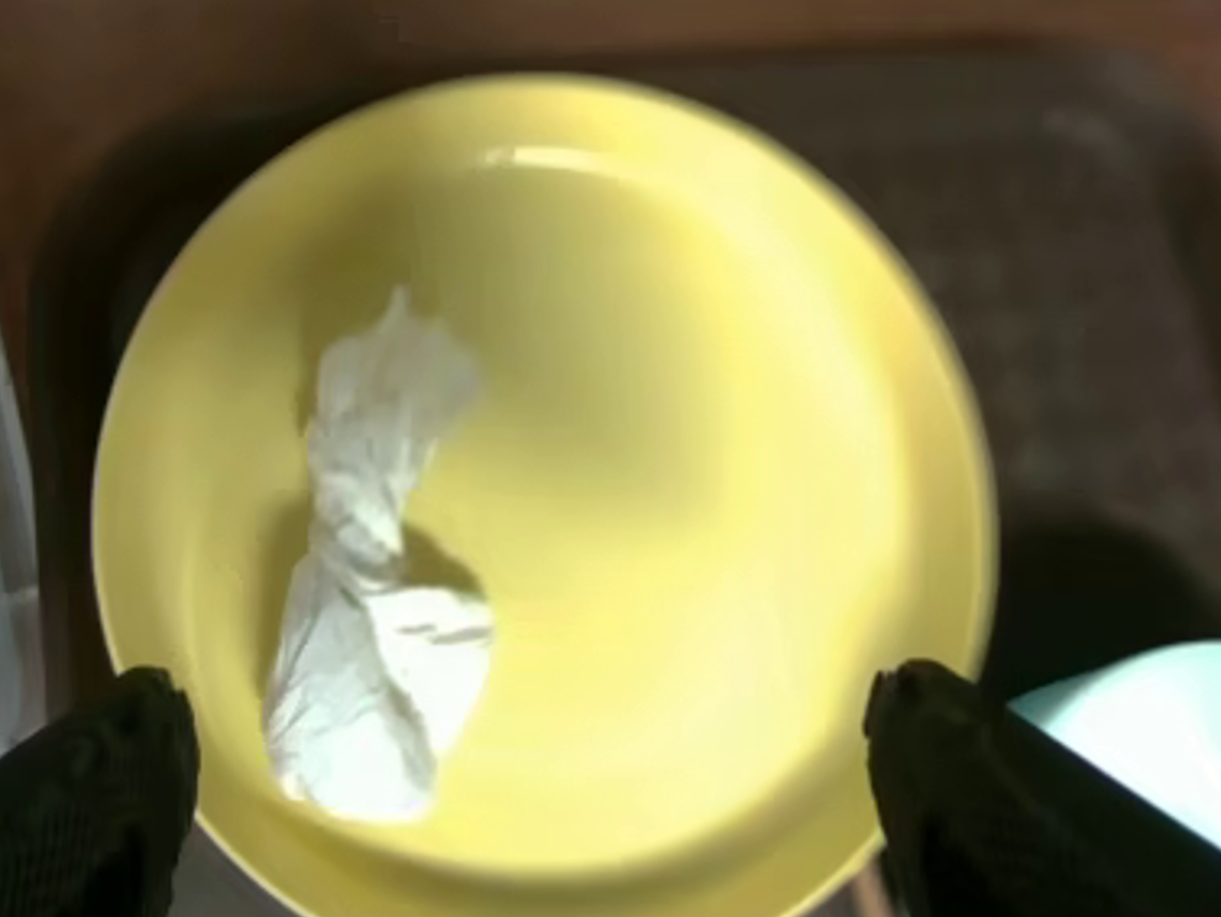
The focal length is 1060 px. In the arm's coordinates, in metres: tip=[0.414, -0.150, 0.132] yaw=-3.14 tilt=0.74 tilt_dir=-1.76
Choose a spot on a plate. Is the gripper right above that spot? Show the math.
Plate: pixel (704, 490)
Going straight down, the gripper lands at: (410, 677)
Error right in the picture ≈ 0.067 m
Error up in the picture ≈ 0.042 m
Picture right, in the arm's axes = (cos(yaw), sin(yaw)) = (cos(-3.14), sin(-3.14)) = (-1.000, -0.002)
Picture up, in the arm's axes = (-sin(yaw), cos(yaw)) = (0.002, -1.000)
Move = error right × picture right + error up × picture up = 0.067 × (-1.000, -0.002) + 0.042 × (0.002, -1.000) = (-0.067, -0.042) m
Goal = tip + move = (0.414, -0.150) + (-0.067, -0.042) = (0.347, -0.192) m
Length of the move = √((-0.067)² + (-0.042)²) = 0.079 m
Lined up (within 0.02 m)? 0.079 ≥ 0.02, so no
